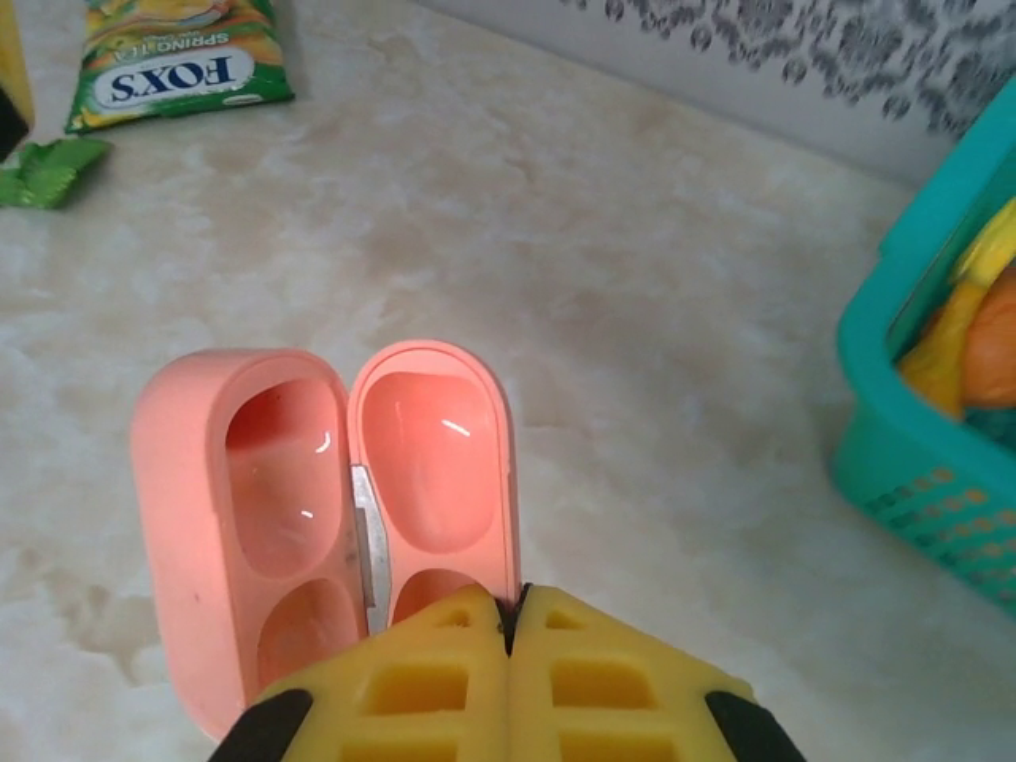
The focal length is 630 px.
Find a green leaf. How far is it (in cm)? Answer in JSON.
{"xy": [40, 173], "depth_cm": 34.7}
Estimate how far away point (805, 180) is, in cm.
37.8
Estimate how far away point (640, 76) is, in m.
0.421
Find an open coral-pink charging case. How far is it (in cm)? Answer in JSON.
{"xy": [319, 494], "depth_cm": 8.5}
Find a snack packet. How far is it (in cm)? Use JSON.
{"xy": [177, 65], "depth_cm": 39.1}
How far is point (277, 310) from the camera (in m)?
0.323
